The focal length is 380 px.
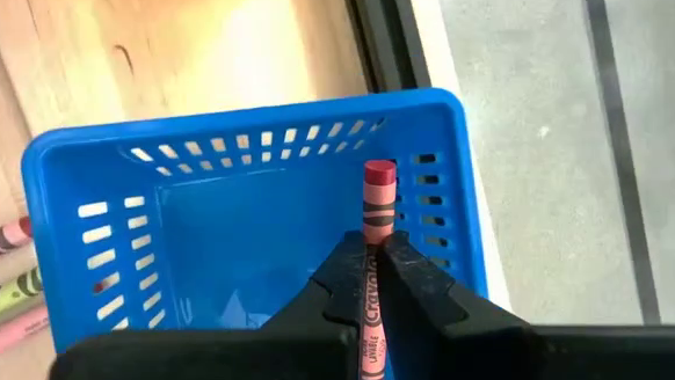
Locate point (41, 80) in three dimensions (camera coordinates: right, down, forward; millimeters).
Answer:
(-106, -39, 136)

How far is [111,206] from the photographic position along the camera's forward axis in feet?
0.376

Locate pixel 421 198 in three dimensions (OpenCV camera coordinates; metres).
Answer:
(0.030, 0.003, 0.133)

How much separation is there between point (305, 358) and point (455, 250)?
0.093 meters

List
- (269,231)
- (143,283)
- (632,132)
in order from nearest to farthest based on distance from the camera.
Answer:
(143,283) → (269,231) → (632,132)

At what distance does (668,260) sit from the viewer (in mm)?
1265

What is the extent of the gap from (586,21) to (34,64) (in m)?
1.435

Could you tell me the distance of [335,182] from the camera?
0.156 metres

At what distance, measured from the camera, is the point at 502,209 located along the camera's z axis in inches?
43.47

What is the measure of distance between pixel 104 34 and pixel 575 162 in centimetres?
132.0

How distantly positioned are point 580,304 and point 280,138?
1.386 m

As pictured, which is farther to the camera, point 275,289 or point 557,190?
point 557,190

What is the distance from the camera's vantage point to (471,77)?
1.068 metres

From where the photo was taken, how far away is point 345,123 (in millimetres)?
111

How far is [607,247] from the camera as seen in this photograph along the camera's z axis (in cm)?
120.0

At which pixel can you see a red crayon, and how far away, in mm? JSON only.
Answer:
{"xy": [375, 271], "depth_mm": 99}

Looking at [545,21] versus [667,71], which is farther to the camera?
[667,71]

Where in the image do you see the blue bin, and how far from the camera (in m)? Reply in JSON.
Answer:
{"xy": [111, 271], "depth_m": 0.110}

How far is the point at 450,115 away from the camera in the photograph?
0.355 ft
